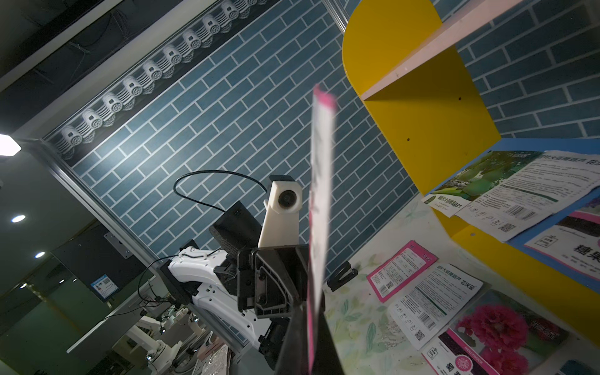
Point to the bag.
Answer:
(320, 194)

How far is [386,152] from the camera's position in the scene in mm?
854

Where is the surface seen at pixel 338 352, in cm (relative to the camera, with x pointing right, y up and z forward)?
(8.6, -35.6, 51.0)

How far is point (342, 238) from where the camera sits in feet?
2.783

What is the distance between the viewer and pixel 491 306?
0.373m

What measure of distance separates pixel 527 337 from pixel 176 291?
672 millimetres

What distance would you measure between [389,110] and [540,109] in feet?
1.192

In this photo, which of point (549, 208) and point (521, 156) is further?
point (521, 156)

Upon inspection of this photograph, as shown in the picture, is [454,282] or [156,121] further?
[156,121]

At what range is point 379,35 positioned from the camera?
0.438 m

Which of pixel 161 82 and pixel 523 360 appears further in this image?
pixel 161 82

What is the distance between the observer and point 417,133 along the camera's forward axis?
477 mm

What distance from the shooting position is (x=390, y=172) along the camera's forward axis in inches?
34.02

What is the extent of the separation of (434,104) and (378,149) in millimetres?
389

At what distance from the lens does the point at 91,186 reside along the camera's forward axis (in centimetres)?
66.8

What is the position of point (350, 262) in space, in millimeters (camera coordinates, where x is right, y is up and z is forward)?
(173, -228, 761)

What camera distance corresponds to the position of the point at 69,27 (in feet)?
4.452

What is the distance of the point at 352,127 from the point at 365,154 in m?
0.110
